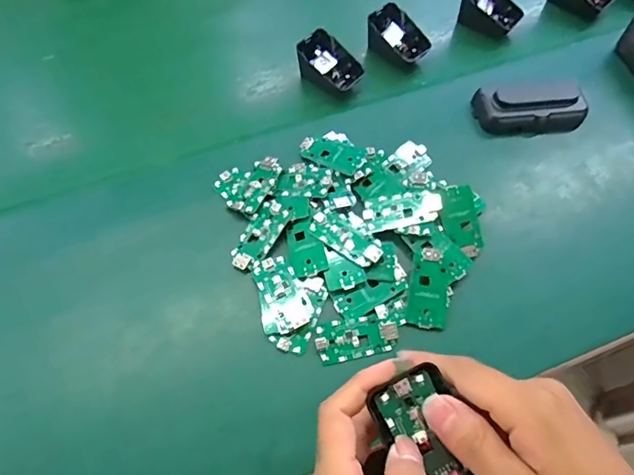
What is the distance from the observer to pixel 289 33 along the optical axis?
0.861m

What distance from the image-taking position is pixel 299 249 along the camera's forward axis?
1.329 feet

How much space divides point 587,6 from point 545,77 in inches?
5.90

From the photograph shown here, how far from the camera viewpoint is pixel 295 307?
1.258 ft

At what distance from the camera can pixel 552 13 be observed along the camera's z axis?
59.7cm

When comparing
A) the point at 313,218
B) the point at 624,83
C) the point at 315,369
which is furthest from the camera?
the point at 624,83

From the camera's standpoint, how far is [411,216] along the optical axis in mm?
416

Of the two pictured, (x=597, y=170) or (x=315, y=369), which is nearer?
(x=315, y=369)

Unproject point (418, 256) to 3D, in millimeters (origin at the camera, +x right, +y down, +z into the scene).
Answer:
(84, 16, 401)

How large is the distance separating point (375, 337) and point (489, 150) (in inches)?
8.82

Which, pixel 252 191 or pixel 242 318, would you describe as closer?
pixel 242 318

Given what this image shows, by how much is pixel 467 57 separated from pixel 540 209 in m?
0.224

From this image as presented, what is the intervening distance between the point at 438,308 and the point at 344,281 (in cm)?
7.9

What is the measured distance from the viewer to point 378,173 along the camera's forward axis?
443mm

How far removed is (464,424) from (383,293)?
0.163m

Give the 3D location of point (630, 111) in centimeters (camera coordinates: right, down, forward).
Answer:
(32.9, -13.3, 50.7)

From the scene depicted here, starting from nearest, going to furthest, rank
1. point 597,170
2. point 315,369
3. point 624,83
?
point 315,369, point 597,170, point 624,83

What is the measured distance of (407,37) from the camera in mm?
536

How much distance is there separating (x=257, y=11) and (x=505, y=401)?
0.763 meters

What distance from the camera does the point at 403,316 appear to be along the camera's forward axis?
38.9 centimetres

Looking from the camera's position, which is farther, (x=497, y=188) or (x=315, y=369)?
(x=497, y=188)

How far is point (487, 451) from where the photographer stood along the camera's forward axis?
0.765 ft

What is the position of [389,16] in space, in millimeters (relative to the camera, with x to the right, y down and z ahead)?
(80, -244, 533)
